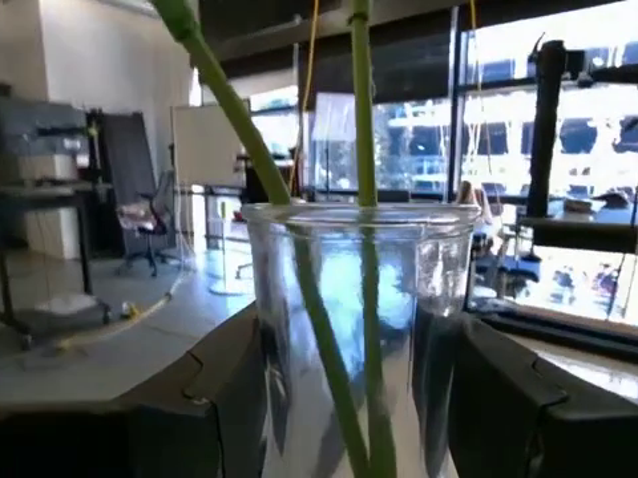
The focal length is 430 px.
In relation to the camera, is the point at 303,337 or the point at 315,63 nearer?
the point at 303,337

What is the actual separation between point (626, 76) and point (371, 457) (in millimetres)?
1206

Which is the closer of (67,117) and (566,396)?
(566,396)

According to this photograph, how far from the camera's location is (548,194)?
0.993m

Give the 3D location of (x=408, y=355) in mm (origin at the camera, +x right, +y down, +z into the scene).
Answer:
(17, 22, 82)

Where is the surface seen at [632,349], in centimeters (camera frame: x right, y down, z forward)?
(43.8, 15.5, 59.8)

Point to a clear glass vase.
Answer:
[358,292]

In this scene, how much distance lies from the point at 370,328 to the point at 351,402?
0.015 meters

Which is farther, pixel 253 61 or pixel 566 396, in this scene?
pixel 253 61

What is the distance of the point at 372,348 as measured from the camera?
0.080 metres

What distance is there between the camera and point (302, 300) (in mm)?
81

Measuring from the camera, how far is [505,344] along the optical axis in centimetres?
7.9

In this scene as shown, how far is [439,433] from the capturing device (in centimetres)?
8.6

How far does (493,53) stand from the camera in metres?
2.728

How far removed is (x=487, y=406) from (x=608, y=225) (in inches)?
39.24

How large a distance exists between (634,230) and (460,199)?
2187 millimetres

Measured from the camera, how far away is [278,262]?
0.082 meters

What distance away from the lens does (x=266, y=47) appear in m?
3.484
